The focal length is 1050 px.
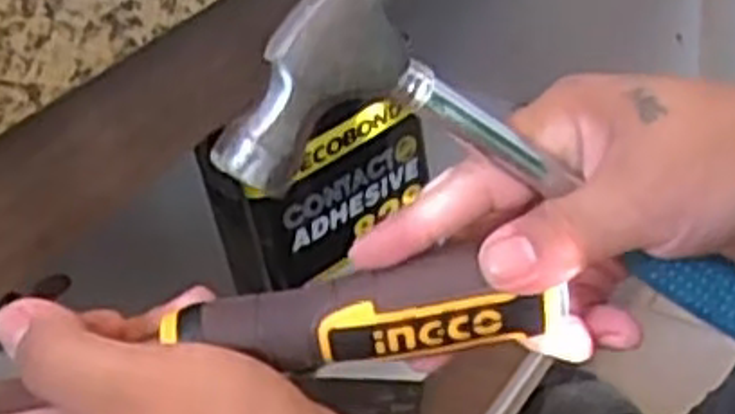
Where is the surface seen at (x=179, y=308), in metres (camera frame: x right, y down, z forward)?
(-0.062, 0.034, 0.365)

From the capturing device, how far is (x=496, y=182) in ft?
1.107

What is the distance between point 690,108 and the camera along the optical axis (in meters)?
0.324

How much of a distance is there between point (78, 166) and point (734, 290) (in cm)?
26.7

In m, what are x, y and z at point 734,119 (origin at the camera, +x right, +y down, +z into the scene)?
(0.116, -0.027, 0.322)

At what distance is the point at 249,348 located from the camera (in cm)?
34.4

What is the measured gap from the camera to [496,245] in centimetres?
33.3

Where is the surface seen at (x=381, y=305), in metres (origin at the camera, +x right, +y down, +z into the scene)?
(0.005, 0.031, 0.344)

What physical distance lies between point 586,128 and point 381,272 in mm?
82

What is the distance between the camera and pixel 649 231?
320 mm

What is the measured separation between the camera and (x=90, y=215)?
46.2 cm

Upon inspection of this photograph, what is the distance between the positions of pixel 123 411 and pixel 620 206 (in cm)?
15.7

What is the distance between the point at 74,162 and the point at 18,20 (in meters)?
0.086

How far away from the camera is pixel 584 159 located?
0.336 meters

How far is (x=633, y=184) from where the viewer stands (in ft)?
1.035

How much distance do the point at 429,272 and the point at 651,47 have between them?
3.055 feet

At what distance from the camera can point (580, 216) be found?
1.059 ft
